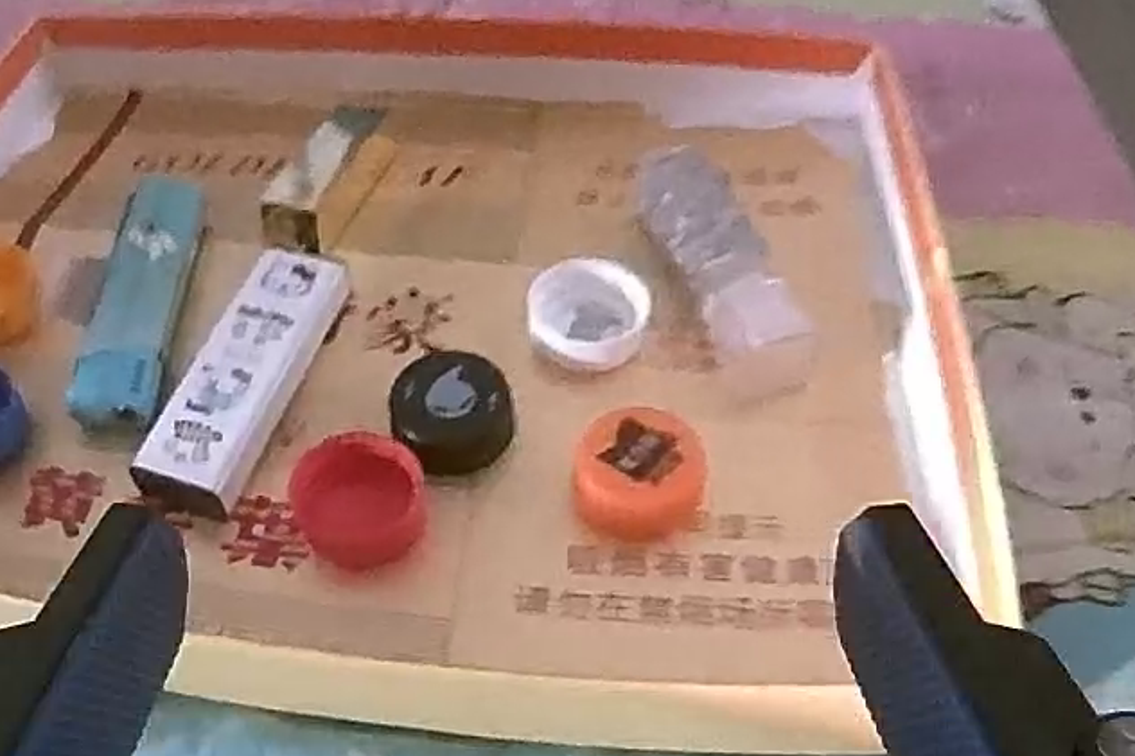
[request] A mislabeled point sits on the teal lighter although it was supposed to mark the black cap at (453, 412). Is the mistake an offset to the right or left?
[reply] left
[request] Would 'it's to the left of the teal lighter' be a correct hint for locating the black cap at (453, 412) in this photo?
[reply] no
